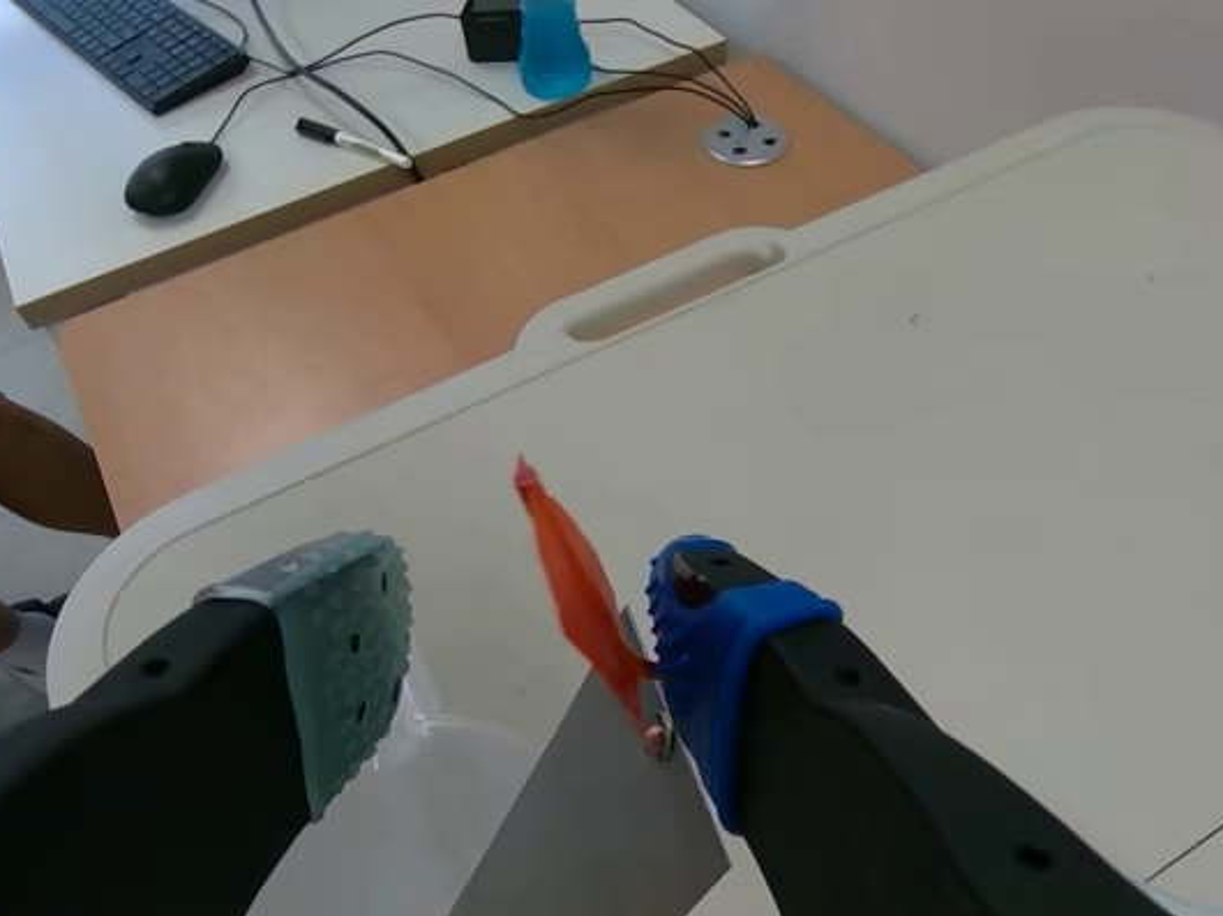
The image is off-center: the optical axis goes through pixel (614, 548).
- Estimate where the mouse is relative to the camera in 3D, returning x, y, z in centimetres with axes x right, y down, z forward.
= (-37.4, -31.2, 75.5)
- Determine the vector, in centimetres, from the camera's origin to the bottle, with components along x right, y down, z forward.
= (-5.8, -44.3, 80.6)
